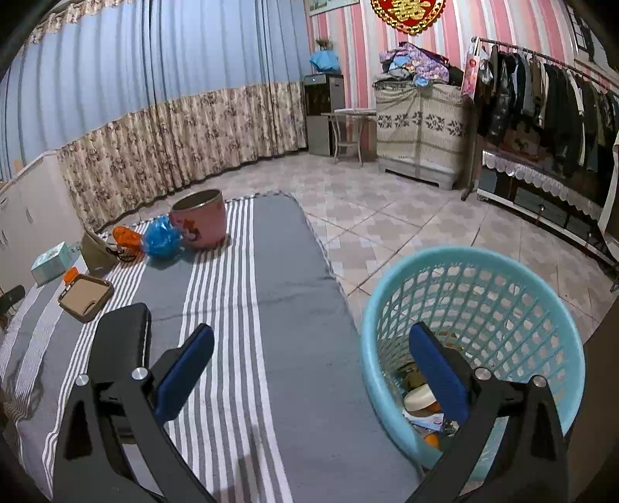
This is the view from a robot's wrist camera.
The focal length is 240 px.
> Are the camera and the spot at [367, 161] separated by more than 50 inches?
Yes
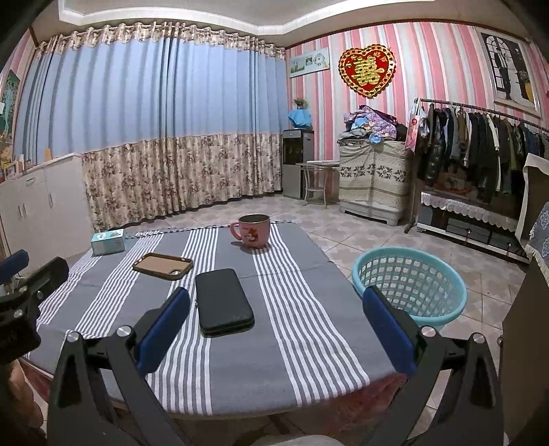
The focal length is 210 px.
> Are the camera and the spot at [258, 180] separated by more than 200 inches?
No
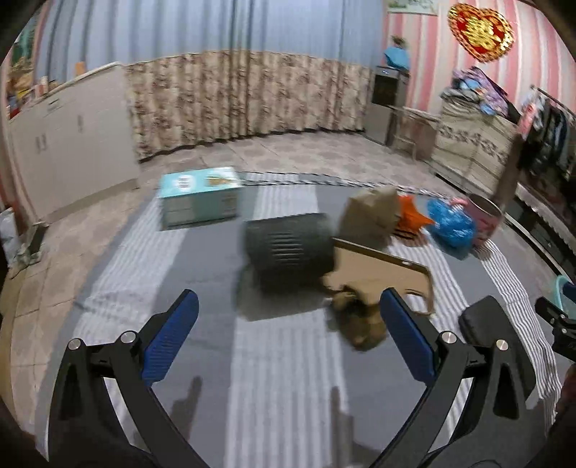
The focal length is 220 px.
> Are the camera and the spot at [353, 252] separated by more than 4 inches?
Yes
